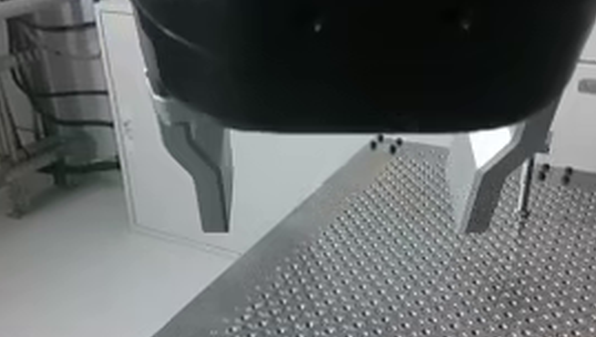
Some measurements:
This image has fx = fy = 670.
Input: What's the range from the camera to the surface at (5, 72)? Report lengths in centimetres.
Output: About 223.1 cm.
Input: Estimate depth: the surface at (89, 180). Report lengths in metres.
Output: About 2.429 m.
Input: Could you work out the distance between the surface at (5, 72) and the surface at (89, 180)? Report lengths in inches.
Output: About 18.3 in.
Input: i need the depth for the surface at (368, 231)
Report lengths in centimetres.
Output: About 78.0 cm.
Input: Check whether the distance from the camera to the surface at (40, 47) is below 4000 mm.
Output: Yes.
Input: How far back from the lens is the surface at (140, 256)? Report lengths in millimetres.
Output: About 1985 mm.
